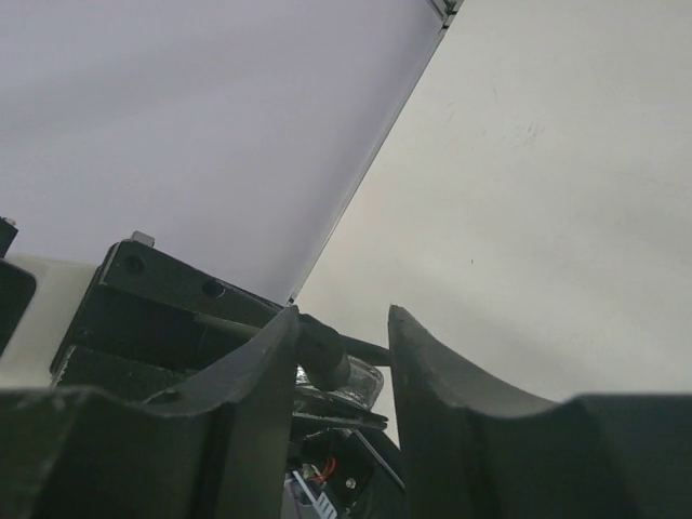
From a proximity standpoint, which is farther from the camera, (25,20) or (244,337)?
(25,20)

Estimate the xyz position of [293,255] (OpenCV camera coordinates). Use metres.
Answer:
(-0.110, -0.019, 0.863)

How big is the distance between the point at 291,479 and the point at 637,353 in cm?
53.6

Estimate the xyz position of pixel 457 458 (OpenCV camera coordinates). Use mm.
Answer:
(19, 32, 70)

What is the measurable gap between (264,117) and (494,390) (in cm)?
70.5

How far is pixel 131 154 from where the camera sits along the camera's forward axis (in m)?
0.615

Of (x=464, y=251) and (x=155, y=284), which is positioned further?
(x=464, y=251)

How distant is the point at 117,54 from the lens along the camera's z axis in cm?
55.5

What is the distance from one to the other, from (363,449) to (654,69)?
61.4 centimetres

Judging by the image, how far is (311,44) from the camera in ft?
2.295

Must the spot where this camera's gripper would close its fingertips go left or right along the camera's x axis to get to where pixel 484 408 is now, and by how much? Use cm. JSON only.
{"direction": "right", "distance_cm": 2.2}

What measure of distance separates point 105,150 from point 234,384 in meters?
0.631

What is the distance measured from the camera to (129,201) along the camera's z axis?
0.640m

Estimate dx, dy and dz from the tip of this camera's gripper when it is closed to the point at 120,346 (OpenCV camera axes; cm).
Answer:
(-8.9, 1.5, 1.7)

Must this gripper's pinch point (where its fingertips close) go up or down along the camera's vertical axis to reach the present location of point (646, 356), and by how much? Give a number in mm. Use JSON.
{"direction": "down", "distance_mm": 75}

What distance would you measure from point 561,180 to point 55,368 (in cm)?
56.2

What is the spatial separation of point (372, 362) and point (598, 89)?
560 mm

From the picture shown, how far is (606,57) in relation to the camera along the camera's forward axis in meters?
0.550

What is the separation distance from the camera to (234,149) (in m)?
0.700

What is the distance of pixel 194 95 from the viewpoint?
0.630 m

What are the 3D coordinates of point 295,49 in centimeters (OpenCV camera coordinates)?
(-8.5, -35.4, 68.8)

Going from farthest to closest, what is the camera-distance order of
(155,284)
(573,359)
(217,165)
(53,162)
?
(217,165) > (53,162) > (573,359) > (155,284)

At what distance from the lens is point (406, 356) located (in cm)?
11.6

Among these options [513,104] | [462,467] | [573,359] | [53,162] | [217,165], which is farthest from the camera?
[217,165]

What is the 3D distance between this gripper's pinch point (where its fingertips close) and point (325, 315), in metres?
0.610

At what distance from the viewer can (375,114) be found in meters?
0.830
